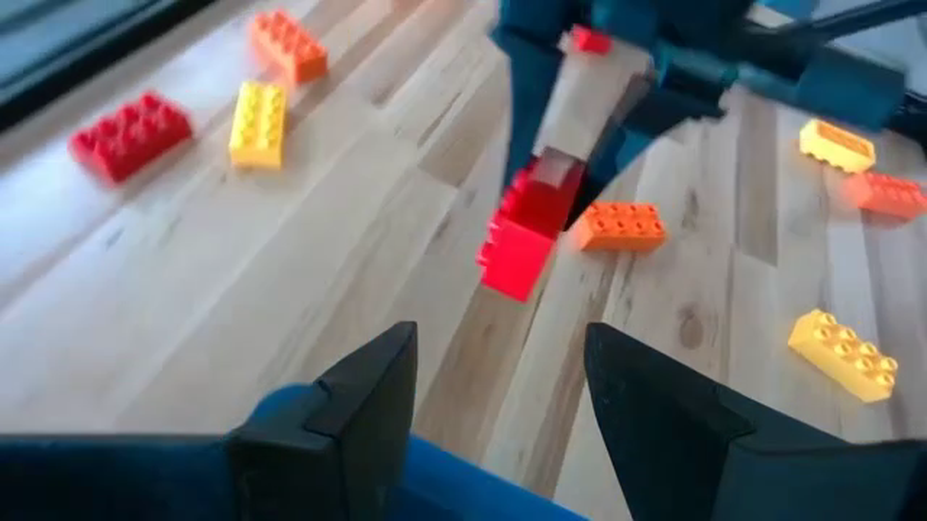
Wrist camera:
the orange block seen at (284, 44) distance (gripper tips) (inches)	14.3
end effector line-up move for the yellow brick seen at (255, 142) (inches)	6.1 to the left, then 1.0 up
lateral correction for the yellow block seen at (826, 342)	right
fingertips to the yellow block seen at (826, 342) along approach axis (inches)	7.8
the yellow brick seen at (255, 142) distance along gripper axis (inches)	9.0
